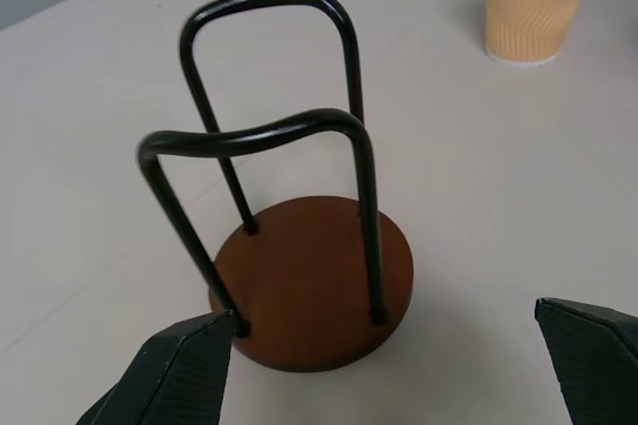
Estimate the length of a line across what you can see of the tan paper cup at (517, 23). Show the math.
Physical size ~ 5.5 cm
Edges: (487, 23), (571, 23)
Size in the image = 571 - 487 = 84 px
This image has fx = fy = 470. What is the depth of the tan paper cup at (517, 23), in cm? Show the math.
Distance = focal length * physical size / size in the image = 470 * 5.5 / 84 = 30.8 cm
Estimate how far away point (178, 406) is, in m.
0.071
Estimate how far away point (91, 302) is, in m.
0.252
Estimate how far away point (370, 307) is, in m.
0.196
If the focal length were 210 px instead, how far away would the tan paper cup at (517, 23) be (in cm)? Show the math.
Distance = focal length * physical size / size in the image = 210 * 5.5 / 84 = 13.8 cm
